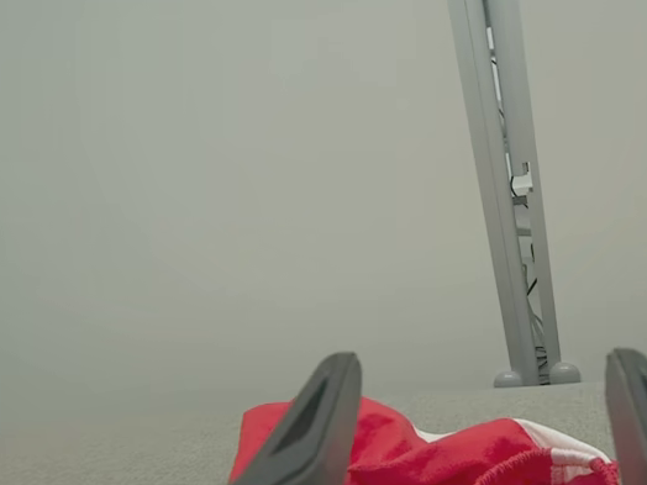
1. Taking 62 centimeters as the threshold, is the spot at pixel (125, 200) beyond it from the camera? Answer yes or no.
Yes
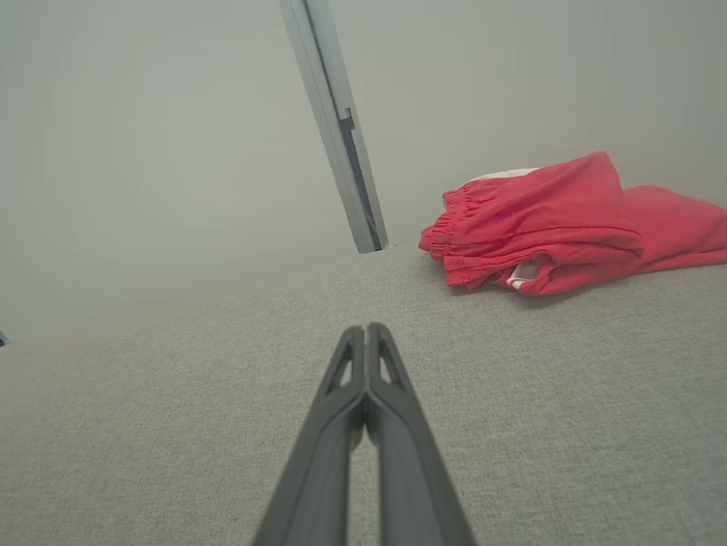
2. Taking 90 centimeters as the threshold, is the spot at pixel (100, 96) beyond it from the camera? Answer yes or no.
No
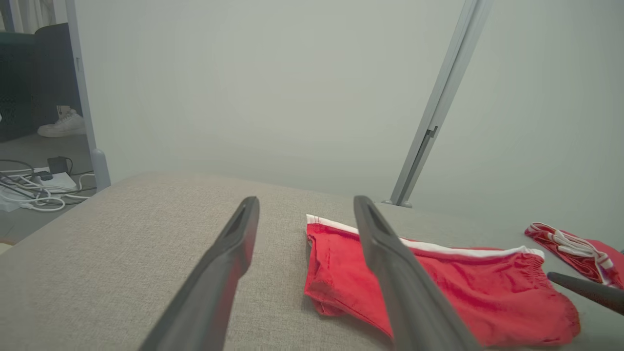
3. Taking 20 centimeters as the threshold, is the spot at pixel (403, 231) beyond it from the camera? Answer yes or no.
Yes
